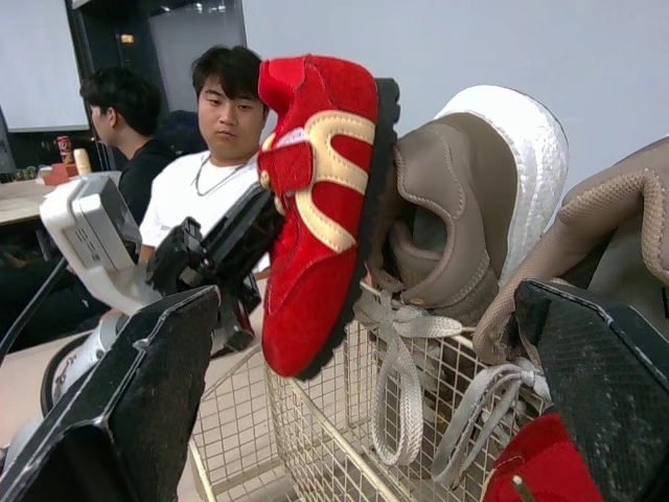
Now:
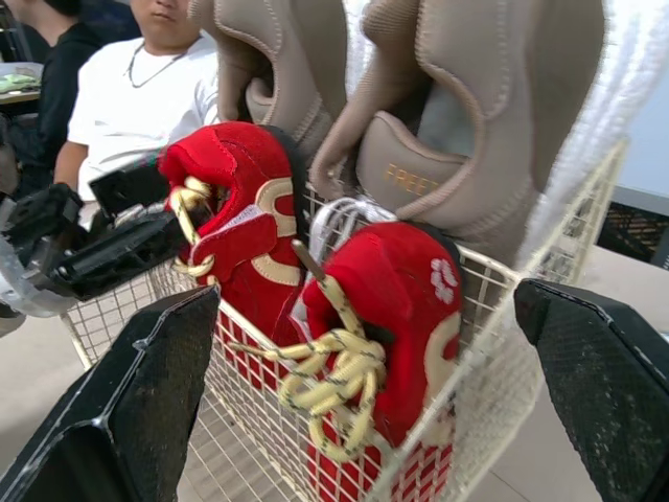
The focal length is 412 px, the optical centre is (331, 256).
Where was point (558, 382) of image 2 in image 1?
on the gripper
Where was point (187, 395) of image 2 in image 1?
on the gripper
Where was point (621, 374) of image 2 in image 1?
on the gripper
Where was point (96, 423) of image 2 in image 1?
on the gripper
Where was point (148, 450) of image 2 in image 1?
on the gripper
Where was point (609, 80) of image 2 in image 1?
out of view
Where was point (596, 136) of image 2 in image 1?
out of view
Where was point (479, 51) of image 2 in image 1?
out of view
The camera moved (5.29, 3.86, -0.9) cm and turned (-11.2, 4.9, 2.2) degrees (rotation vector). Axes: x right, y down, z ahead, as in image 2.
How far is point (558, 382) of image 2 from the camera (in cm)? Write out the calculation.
In image 1: it moves with the camera, so can't triangulate
Estimated depth ≈ 8.5 cm
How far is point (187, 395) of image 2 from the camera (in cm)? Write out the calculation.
In image 1: it moves with the camera, so can't triangulate
Estimated depth ≈ 8.2 cm
